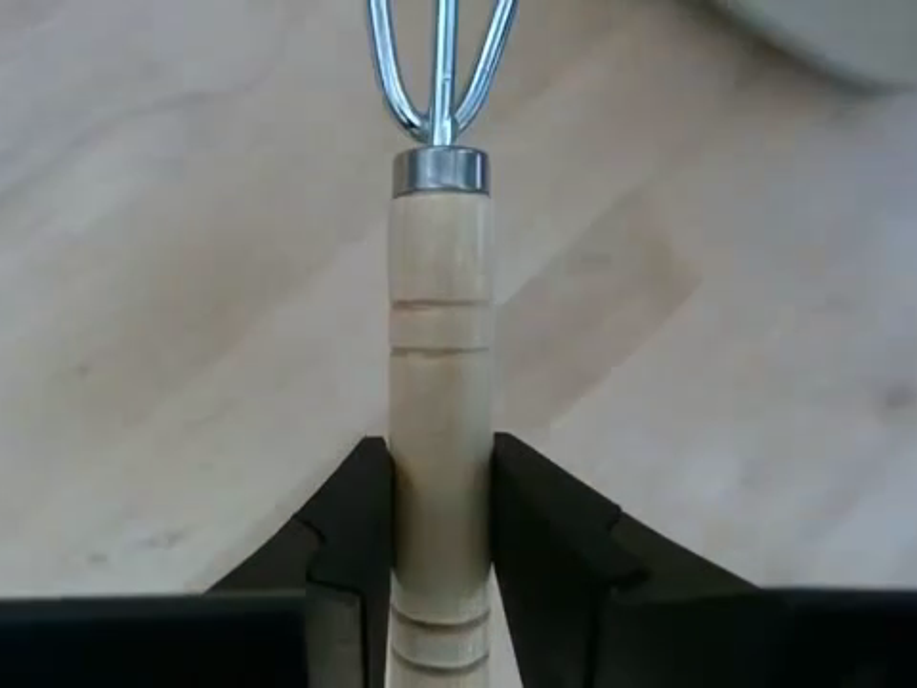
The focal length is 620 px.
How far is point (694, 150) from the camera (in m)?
0.218
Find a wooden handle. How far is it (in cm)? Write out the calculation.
Position in the image: (440, 232)
Edge pixels: (388, 440), (491, 440)
Size in the image = 491 - 388 = 103 px
Actual size ≈ 1.5 cm
Depth = focal length · actual size / size in the image = 620 · 1.5 / 103 = 9.0 cm
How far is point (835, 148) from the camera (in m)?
0.240
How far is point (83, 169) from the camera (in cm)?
15.7
